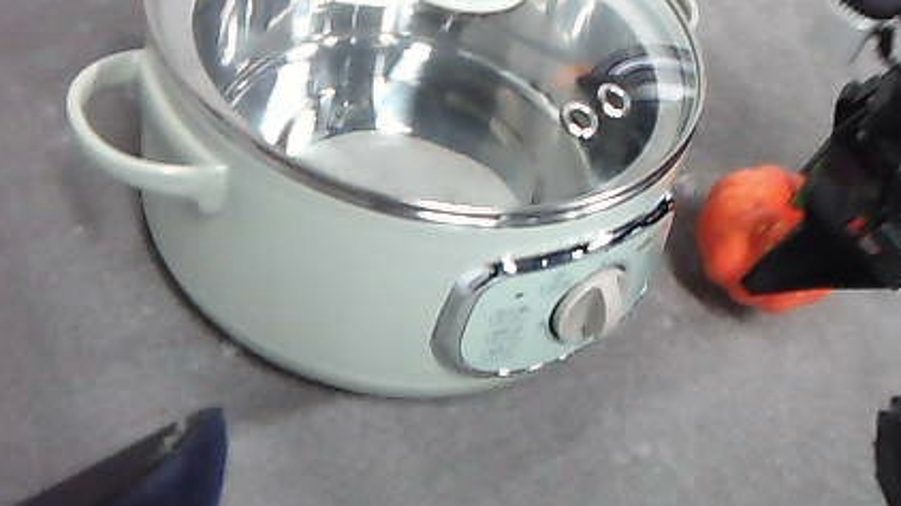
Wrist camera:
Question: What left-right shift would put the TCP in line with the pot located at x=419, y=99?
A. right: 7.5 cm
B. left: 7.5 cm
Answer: B

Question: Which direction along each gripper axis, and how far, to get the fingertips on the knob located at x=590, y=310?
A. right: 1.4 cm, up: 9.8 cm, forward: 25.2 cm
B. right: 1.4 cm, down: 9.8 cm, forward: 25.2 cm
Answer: B

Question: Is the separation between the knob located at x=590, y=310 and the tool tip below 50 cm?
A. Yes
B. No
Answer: A

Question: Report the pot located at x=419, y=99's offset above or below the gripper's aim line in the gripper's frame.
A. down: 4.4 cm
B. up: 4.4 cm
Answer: A

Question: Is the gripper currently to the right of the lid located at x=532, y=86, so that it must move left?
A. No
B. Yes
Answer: B

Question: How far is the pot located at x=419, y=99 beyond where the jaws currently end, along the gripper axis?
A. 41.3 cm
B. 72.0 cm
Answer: A

